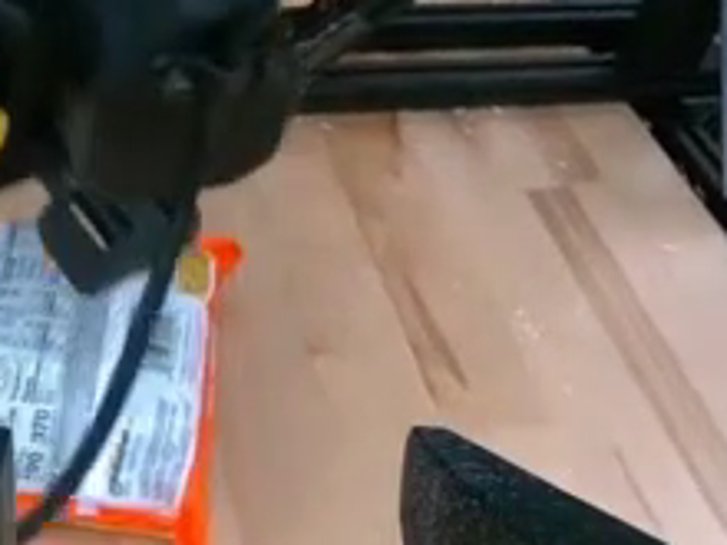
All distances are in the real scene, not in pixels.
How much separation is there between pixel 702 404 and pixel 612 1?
27.6 cm

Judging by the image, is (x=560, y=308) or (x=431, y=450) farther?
(x=560, y=308)

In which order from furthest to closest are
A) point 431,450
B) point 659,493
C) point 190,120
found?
point 659,493, point 190,120, point 431,450

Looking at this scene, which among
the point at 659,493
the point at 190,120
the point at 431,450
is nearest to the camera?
the point at 431,450

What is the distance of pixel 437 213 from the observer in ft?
1.850

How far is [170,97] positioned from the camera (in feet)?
0.846

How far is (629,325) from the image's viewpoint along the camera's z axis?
0.537 m

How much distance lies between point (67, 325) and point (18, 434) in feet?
0.169

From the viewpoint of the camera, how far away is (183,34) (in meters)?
0.251

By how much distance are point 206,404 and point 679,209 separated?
0.305 meters

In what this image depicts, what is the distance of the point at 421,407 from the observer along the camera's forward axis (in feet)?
1.545

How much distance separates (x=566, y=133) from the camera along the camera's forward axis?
2.083ft

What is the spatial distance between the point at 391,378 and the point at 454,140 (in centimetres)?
18.0

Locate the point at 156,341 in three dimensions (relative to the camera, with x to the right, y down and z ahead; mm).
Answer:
(-80, 27, 408)

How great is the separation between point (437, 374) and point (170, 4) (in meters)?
0.272

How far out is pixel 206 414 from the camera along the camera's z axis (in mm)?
413

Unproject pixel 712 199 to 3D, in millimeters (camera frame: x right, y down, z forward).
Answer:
(177, -38, 622)

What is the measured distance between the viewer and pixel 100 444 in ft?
1.194

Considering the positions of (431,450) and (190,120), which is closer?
(431,450)

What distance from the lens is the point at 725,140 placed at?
0.622 m

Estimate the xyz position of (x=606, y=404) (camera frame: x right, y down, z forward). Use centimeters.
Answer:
(10.0, 5.7, 49.9)

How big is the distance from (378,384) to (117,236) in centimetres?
16.3
